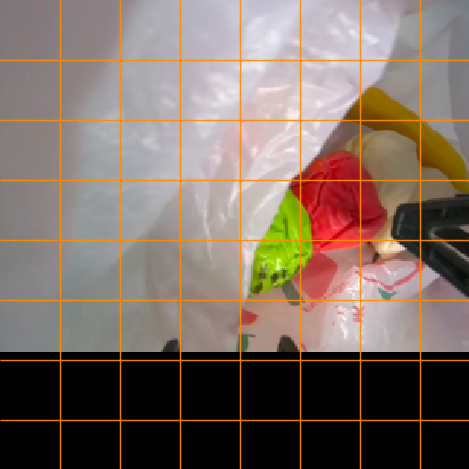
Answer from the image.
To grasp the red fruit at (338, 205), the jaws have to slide right.
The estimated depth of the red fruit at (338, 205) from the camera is 17.2 centimeters.
